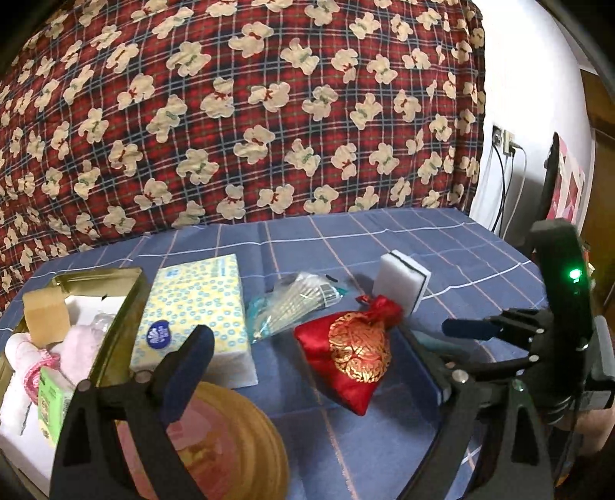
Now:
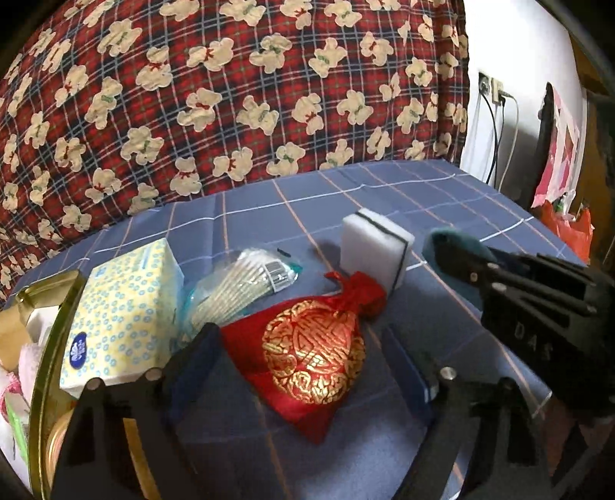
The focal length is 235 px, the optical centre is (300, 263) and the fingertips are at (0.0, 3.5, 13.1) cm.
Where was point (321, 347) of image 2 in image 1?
[367, 342]
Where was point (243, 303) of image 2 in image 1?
[303, 312]
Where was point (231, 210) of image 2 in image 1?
[275, 238]
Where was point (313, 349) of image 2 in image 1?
[362, 343]
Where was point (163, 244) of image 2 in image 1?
[234, 259]
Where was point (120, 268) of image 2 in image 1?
[196, 272]
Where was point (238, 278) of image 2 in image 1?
[299, 293]
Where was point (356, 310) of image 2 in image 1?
[384, 321]
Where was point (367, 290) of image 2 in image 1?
[395, 309]
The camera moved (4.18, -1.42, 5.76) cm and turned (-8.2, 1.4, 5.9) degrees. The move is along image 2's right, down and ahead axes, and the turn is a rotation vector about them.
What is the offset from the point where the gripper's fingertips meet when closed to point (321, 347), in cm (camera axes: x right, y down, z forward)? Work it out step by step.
In image 1: (367, 342)
Lens distortion: small
With the camera's turn undone = (367, 342) rotated by (8.2, -1.4, -5.9) degrees = (364, 299)
Disparity in y = 299 − 347 = -48 px
Pixels from centre = 299 − 263 = 36 px
Depth = (focal length × move down − pixels from centre × move ahead) / disparity = (235 × (-1.42) − 36 × 5.76) / (-48) = (-333.7 − 207.36) / (-48) = -541.06 / (-48) = 11.3 cm
Right of the camera ≈ 1.0 cm
Down from the camera ≈ 4.3 cm
Offset = (right, down, depth) − fingertips = (1.0, 4.3, 11.3) − (0.0, 3.5, 13.1) = (1.0, 0.8, -1.8) cm
Would the fingertips close on that exact spot? yes
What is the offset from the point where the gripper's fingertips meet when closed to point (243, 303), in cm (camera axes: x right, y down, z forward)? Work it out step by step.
In image 1: (303, 312)
Lens distortion: small
With the camera's turn undone = (303, 312) rotated by (8.2, -1.4, -5.9) degrees = (300, 277)
Disparity in x = 300 − 243 = 57 px
Pixels from centre = 300 − 300 = 0 px
Depth = (focal length × move right − pixels from centre × move ahead) / disparity = (235 × 4.18 − 0 × 5.76) / 57 = (982.3 − 0) / 57 = 982.3 / 57 = 17.2 cm
Right of the camera = (x − centre x) × depth / focal length = (243 − 300) × 17.2 / 235 = -4.2 cm
Down from the camera = (y − centre y) × depth / focal length = (303 − 263) × 17.2 / 235 = 2.9 cm
Offset = (right, down, depth) − fingertips = (-4.2, 2.9, 17.2) − (0.0, 3.5, 13.1) = (-4.2, -0.6, 4.1) cm
Would the fingertips close on that exact spot? no
